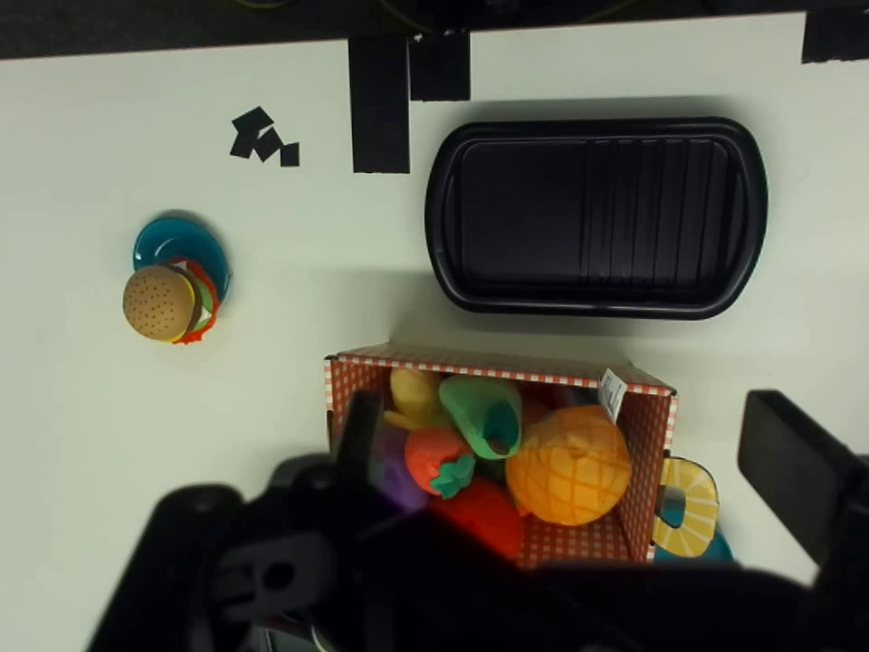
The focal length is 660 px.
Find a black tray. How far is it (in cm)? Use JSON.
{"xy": [596, 216], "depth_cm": 53.5}
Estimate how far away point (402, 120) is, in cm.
55.4
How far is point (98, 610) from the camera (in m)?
0.820
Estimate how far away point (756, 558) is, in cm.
61.2
